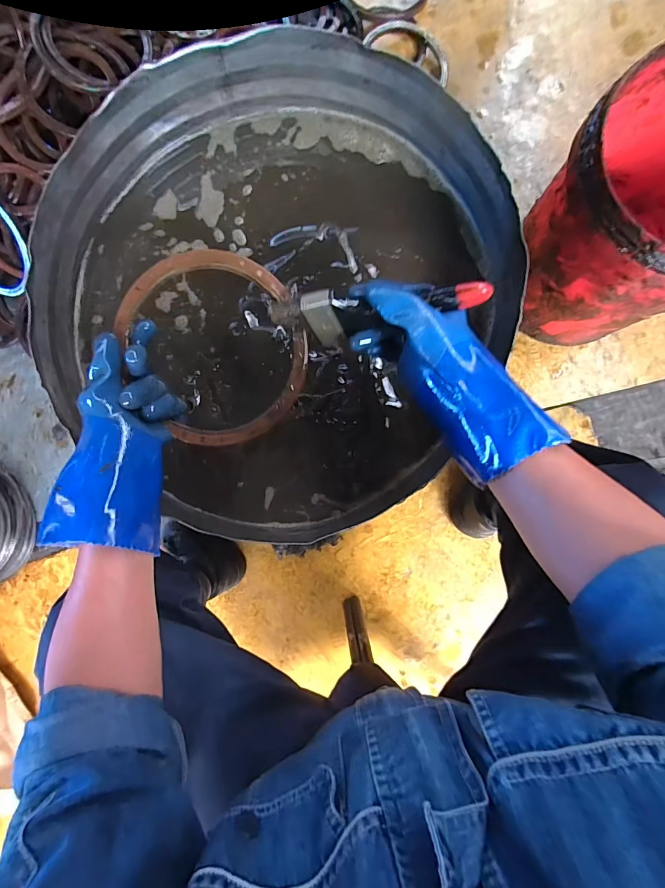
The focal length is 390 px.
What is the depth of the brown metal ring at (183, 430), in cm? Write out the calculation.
Endpoints: (210, 249), (210, 446)
True size ≈ 20.1 cm
Size in pixels = 446 - 249 = 197 px
Distance from the camera = focal length * true size / size in pixels = 390 * 20.1 / 197 = 39.8 cm
